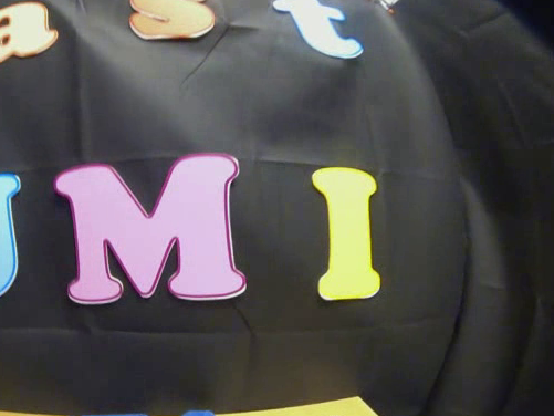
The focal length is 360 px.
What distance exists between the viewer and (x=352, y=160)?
0.809 metres

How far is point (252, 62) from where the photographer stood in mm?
787

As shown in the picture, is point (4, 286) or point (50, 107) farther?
point (50, 107)

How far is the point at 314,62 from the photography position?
0.845 meters

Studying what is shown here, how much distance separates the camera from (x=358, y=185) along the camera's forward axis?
2.616ft

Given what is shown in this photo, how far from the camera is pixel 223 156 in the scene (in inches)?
27.93

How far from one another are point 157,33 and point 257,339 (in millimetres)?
814

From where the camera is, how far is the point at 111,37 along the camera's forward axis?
2.258 ft

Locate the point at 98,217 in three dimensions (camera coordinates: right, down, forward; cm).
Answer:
(-33.5, 1.3, 61.5)

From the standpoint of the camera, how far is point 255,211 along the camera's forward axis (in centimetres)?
71.4

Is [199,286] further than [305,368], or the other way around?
[305,368]

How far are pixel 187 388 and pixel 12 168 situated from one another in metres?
0.663

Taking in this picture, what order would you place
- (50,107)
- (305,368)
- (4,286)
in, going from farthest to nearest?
(305,368) > (50,107) > (4,286)

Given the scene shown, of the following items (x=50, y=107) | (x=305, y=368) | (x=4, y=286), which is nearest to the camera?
(x=4, y=286)

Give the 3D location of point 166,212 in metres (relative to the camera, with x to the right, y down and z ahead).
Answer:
(-0.210, 0.010, 0.656)

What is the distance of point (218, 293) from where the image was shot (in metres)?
0.674

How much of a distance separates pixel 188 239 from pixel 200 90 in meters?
0.367

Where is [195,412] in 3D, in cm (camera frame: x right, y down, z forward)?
(-14.7, 50.9, 65.8)

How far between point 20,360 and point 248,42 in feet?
3.298

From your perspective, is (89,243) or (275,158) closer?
(89,243)

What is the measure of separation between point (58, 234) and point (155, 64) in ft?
1.560

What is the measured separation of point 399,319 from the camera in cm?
80.8

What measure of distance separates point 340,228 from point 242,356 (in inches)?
14.60
